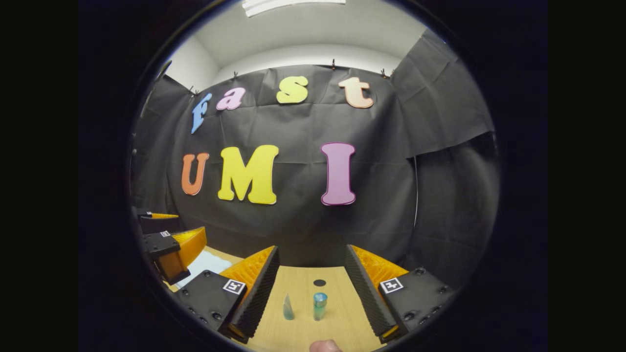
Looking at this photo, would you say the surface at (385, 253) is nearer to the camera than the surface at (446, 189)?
Nope.
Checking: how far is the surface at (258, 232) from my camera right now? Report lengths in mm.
765 millimeters.
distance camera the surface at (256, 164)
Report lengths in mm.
747 millimeters.
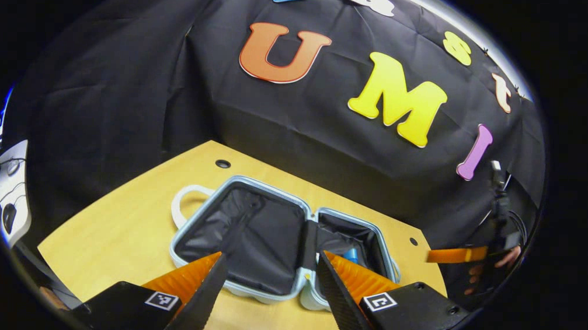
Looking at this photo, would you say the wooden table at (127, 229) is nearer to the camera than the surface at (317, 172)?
Yep.
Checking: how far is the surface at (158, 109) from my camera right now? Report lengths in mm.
504 millimeters.
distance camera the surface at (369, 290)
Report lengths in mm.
77 millimeters.
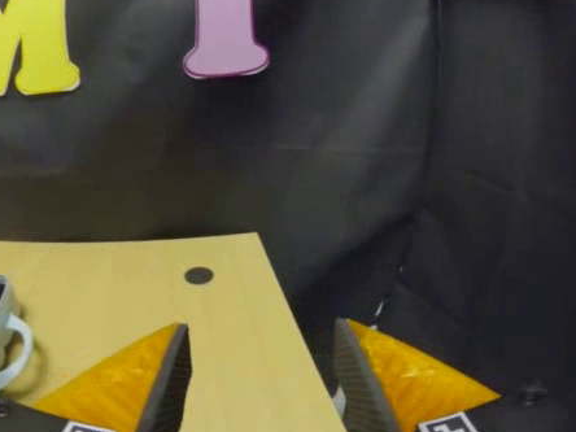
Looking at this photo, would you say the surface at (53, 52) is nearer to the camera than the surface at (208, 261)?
Yep.
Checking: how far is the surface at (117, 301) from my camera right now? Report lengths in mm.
699 millimeters.
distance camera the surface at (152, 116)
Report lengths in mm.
758 millimeters.
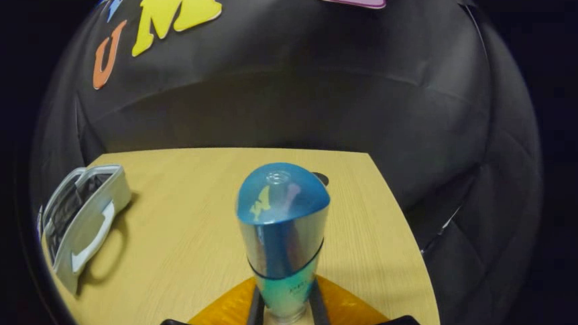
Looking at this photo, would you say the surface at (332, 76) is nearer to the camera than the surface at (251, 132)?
Yep.
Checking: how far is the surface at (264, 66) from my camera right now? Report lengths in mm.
501 millimeters.
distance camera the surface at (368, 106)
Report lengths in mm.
524 millimeters.
